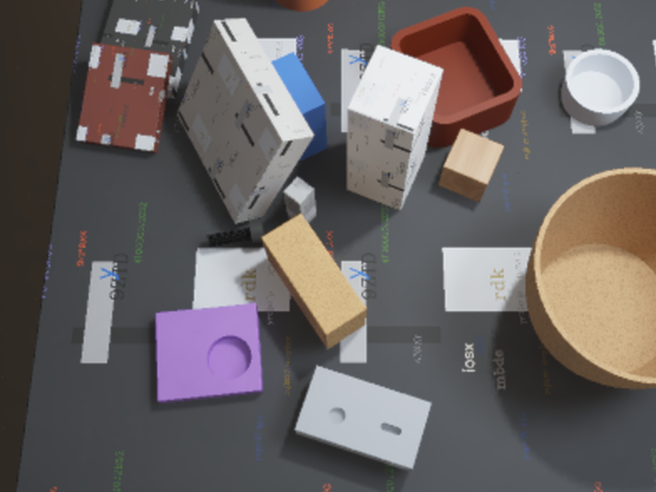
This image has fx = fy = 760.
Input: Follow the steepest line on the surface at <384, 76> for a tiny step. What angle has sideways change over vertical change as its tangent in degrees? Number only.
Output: 90
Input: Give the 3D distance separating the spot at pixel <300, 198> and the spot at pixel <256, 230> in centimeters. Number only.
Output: 5.3
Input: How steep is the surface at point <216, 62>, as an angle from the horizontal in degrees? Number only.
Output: 61
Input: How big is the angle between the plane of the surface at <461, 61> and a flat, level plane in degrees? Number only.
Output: 0
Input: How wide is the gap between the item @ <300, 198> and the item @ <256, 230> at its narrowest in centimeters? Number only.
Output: 2.3
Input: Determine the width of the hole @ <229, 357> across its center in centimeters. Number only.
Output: 3.6
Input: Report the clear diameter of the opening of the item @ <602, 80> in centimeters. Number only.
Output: 5.6
